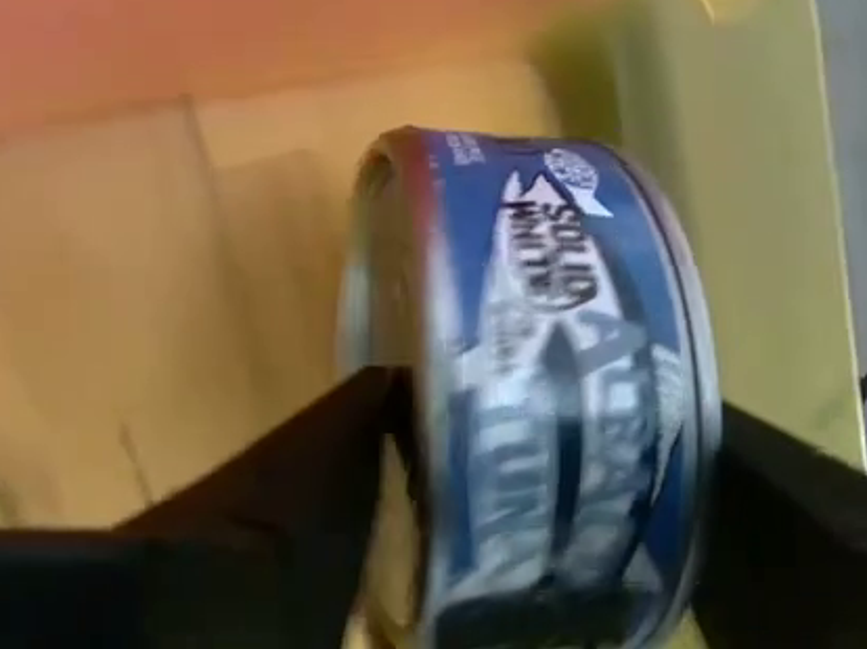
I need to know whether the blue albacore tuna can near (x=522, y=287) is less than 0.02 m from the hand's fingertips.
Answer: no
